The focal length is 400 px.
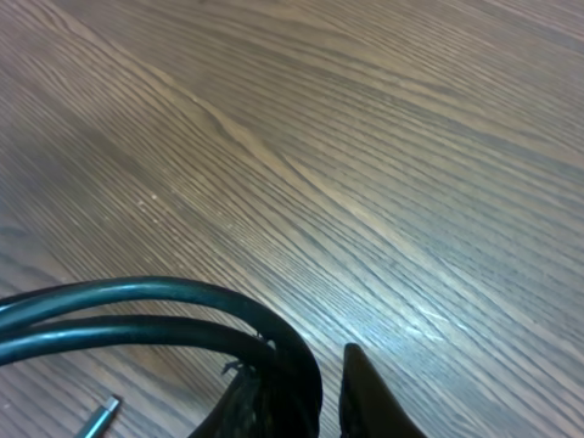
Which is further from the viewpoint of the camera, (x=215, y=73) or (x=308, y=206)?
(x=215, y=73)

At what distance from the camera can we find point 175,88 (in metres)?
0.337

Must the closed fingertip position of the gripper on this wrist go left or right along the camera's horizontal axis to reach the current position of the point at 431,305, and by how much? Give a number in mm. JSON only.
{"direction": "right", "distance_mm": 81}

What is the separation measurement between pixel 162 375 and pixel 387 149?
8.51 inches

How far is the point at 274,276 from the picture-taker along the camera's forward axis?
0.875 feet

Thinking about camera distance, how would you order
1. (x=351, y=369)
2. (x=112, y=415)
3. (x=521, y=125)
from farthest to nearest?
(x=521, y=125) → (x=112, y=415) → (x=351, y=369)

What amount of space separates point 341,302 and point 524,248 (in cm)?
12.5

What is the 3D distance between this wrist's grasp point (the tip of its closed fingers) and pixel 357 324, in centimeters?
15.9

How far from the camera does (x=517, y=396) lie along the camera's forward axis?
21.8 centimetres

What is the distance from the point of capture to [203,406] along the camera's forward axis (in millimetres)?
245

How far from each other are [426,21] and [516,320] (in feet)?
0.810

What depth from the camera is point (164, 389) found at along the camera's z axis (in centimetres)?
25.3

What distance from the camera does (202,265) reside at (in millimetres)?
278

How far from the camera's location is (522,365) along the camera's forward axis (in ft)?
0.730

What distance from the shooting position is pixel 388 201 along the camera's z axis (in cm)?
27.2

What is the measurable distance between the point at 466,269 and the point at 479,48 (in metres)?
0.183

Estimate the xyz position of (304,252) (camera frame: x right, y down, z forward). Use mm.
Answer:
(9, 23, 269)

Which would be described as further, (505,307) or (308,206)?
(308,206)

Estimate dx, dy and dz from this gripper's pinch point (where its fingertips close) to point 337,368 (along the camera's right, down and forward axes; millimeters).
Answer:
(21, 57, 145)

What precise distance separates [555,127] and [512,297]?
13.2cm

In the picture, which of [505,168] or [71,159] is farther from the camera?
[71,159]

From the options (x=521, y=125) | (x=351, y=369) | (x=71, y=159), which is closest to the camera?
(x=351, y=369)

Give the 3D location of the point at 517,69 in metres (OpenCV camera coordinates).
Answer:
(0.175, -0.116, 0.292)

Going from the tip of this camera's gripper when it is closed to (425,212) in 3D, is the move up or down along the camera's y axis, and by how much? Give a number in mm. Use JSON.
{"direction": "up", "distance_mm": 39}

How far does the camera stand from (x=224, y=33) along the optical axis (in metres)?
0.351

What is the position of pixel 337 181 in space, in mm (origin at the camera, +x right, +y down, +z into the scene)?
(33, -27, 283)

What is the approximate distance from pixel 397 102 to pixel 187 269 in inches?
7.79
